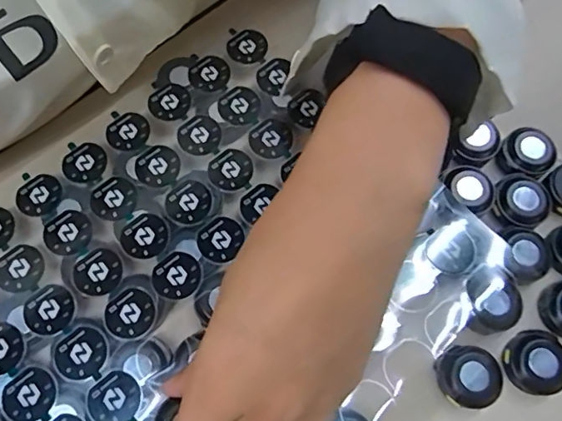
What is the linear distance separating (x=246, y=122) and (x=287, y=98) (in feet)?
0.09

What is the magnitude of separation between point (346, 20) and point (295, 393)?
14.5cm

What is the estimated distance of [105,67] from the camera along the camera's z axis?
230mm

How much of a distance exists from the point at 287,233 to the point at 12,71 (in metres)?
0.15

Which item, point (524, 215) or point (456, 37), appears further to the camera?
point (524, 215)

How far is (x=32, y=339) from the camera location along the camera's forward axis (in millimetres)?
238

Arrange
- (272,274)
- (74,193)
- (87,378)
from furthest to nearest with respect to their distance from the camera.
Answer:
1. (74,193)
2. (87,378)
3. (272,274)

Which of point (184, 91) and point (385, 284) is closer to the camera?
point (385, 284)

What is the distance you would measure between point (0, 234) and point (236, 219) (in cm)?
12.2

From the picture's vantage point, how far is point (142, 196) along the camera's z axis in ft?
0.87

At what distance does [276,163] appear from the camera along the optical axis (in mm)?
273

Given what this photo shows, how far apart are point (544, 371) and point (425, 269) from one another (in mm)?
74

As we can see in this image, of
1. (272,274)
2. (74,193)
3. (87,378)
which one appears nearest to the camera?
(272,274)

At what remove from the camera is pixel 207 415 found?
0.18 metres

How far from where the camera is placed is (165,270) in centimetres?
25.1

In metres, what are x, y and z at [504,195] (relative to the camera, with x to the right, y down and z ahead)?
(0.122, -0.008, 0.274)

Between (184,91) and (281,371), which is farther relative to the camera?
(184,91)

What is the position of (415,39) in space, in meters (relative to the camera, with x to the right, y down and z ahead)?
(0.051, -0.064, 0.187)

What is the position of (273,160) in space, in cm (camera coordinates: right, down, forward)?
(-0.4, -2.7, 27.3)

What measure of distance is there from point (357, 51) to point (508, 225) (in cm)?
14.3

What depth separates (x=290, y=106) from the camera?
28.4 cm

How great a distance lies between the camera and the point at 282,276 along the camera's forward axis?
0.562ft

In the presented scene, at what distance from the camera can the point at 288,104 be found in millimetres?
284
